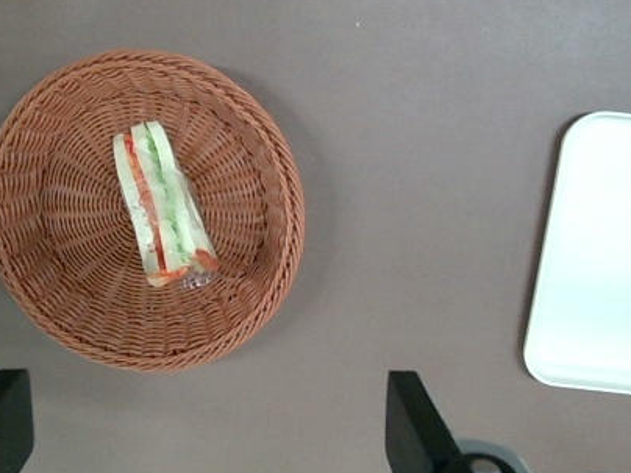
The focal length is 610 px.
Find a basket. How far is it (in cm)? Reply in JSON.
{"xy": [53, 225], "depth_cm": 59.3}
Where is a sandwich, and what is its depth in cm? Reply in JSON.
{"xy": [161, 205], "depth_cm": 49.6}
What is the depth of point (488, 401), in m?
0.60
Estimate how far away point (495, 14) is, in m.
0.53
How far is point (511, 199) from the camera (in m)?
0.56
